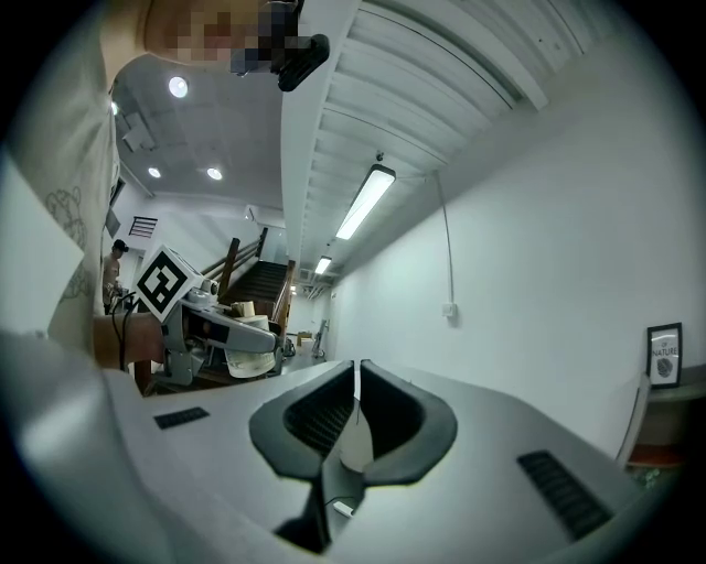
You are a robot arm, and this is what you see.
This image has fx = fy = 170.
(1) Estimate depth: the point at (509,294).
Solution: Around 0.676 metres.
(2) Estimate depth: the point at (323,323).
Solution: Around 4.785 metres.
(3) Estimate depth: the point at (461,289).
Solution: Around 0.984 metres.
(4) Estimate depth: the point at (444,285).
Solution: Around 1.136 metres.
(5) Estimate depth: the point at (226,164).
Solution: Around 2.604 metres.
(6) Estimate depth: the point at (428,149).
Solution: Around 1.139 metres.
